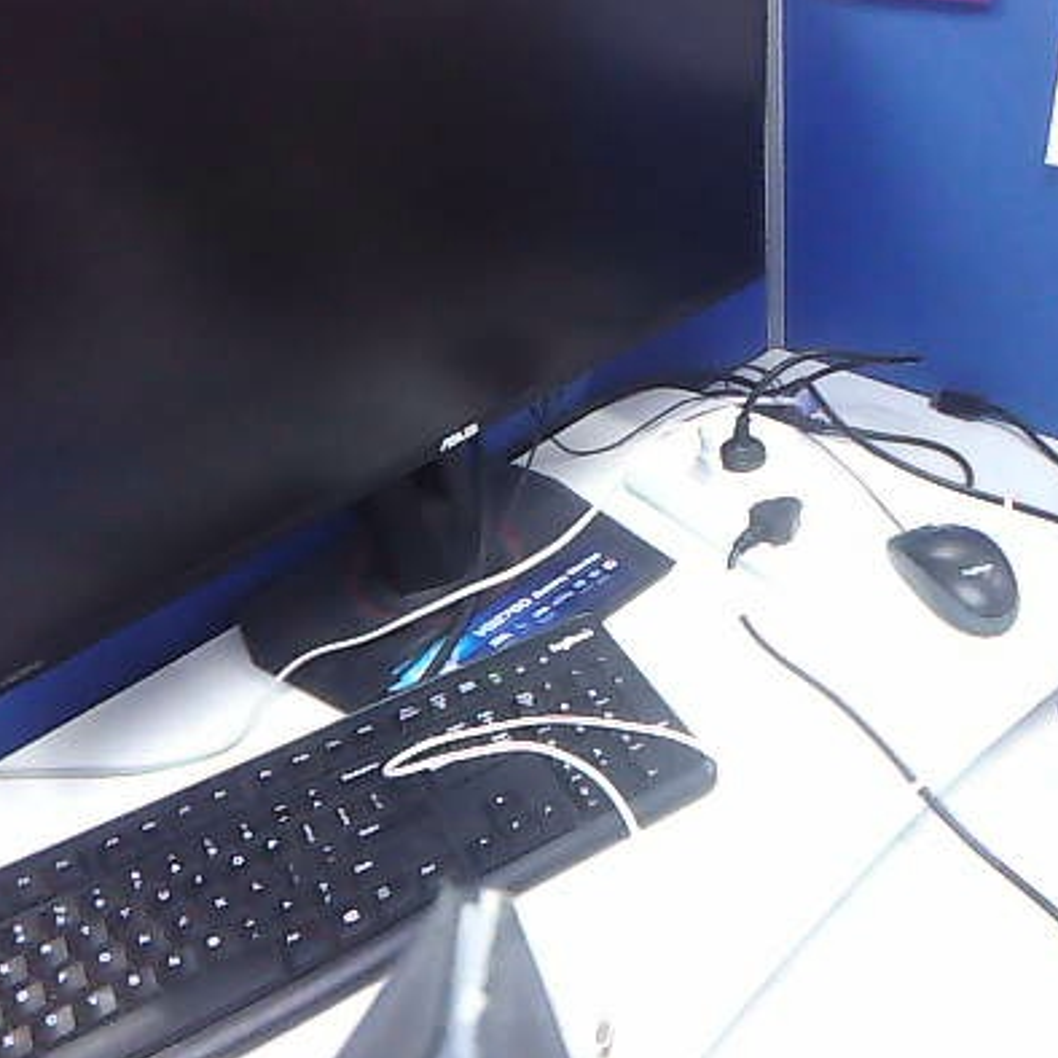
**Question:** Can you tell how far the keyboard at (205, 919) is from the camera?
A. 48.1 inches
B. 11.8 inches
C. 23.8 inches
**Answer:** C

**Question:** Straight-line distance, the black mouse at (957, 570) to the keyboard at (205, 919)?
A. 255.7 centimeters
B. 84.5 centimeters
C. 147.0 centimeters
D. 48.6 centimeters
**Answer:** D

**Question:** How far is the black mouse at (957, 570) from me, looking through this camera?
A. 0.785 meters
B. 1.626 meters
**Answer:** A

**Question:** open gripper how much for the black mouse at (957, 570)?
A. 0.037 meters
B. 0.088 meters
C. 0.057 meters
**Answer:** B

